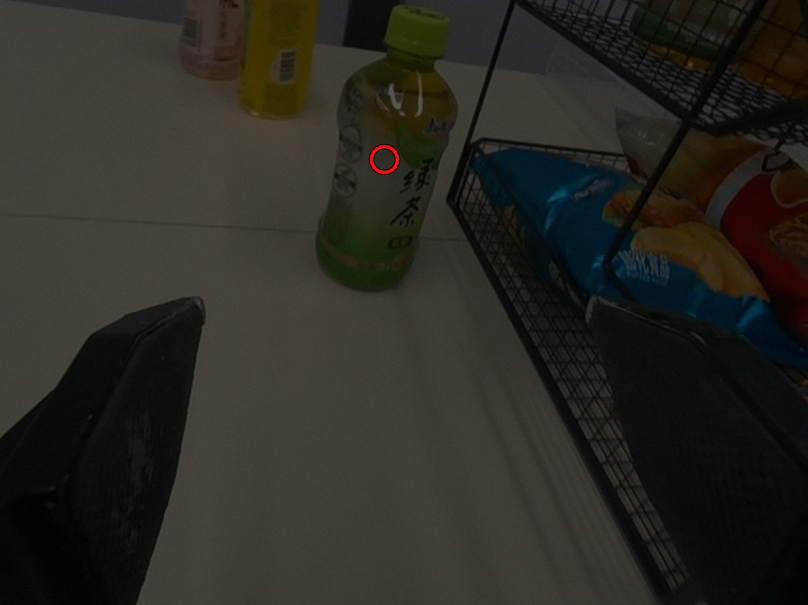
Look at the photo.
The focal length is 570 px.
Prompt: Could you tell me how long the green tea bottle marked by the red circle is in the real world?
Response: 15.3 centimeters.

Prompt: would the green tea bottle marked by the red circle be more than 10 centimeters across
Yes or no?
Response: No.

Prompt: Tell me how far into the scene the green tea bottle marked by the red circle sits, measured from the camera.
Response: 28.6 centimeters.

